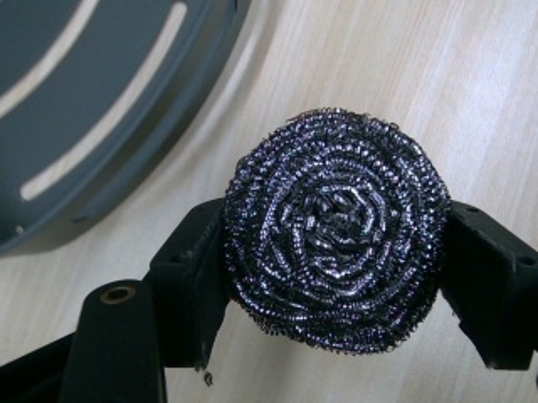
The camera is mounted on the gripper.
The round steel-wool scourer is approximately 5.3 centimeters in width.
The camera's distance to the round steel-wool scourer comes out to 8.4 centimeters.
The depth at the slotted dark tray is 16.9 centimeters.
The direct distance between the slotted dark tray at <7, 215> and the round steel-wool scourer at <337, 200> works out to 16.8 centimeters.
